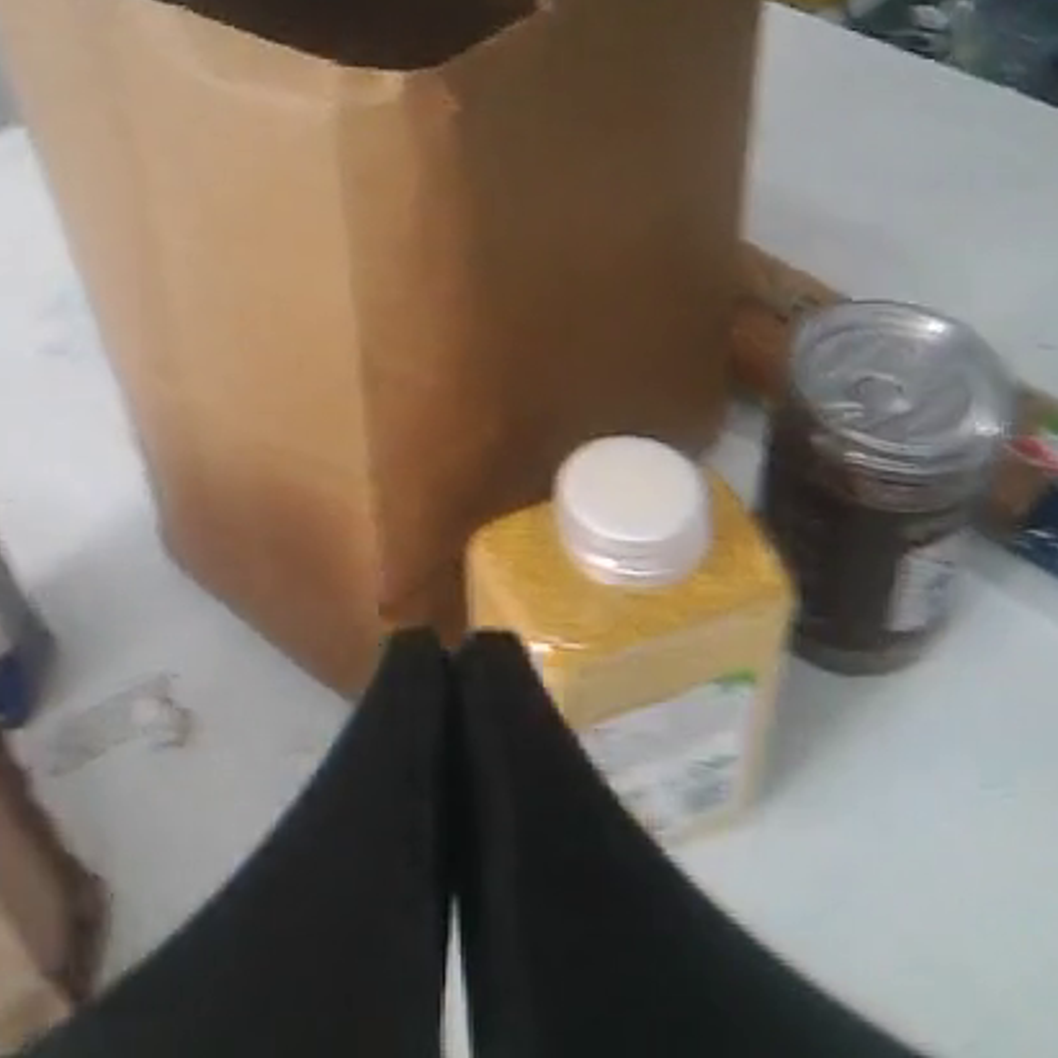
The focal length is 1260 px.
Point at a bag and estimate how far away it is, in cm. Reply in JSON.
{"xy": [402, 214], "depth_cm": 31.0}
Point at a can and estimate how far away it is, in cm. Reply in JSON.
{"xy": [894, 413], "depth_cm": 41.2}
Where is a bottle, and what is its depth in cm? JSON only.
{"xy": [642, 588], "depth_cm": 33.4}
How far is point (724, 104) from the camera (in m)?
0.429
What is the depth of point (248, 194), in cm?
32.2
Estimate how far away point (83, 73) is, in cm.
33.5
